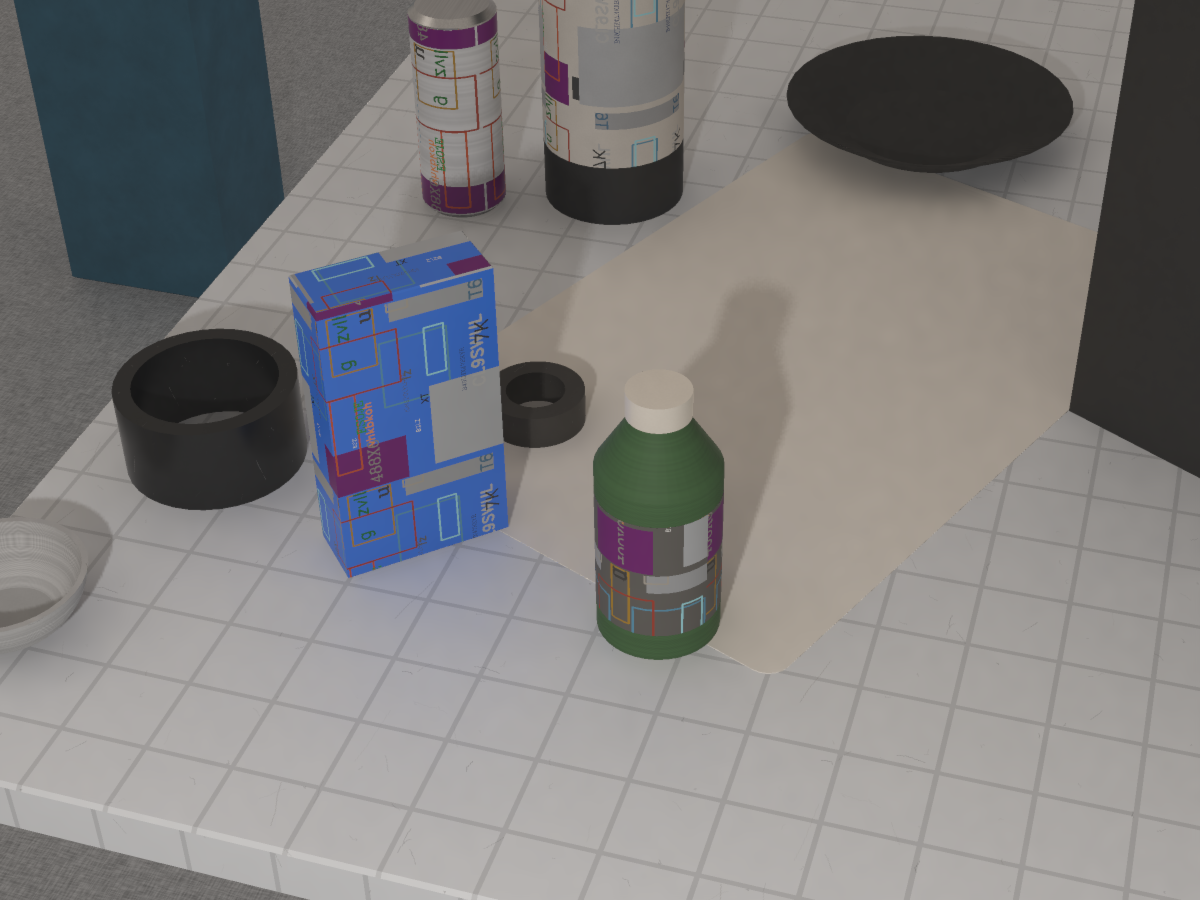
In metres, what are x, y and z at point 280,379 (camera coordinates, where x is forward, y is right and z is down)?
(1.007, -0.165, -0.036)

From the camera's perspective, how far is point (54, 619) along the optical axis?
89.8 centimetres

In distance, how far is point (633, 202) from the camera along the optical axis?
1.209 m

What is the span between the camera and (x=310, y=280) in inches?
34.74

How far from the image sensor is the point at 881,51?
1357 millimetres

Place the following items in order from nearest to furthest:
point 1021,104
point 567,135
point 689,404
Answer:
point 689,404, point 567,135, point 1021,104

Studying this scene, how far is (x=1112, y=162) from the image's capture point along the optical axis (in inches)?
37.81

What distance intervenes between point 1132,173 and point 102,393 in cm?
190.9

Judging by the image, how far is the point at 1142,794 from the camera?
32.91 inches

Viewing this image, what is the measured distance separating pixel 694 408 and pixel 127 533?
306 millimetres

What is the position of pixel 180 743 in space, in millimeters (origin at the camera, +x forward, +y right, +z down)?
(869, -186, 130)

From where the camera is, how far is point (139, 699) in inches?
35.10

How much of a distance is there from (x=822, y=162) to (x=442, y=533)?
1.457ft

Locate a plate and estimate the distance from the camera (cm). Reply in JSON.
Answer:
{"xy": [929, 102], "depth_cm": 132.9}

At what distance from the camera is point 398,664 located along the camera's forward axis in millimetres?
907

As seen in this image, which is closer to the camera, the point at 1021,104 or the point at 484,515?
the point at 484,515

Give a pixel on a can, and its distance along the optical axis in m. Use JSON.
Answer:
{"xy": [458, 105], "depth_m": 1.175}

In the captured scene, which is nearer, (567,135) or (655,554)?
(655,554)

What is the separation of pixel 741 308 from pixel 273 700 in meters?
0.392
